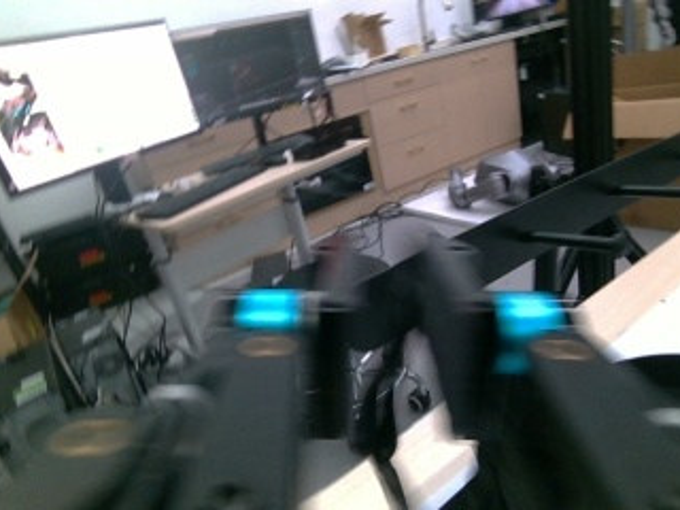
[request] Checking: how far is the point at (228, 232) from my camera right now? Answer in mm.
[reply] 1754
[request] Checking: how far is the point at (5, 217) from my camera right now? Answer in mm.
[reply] 2399
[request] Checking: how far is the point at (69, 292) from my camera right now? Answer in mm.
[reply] 2309
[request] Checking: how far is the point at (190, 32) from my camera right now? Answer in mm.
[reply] 1519
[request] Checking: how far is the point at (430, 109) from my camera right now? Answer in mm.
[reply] 2942
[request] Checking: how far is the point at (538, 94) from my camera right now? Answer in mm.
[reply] 3402
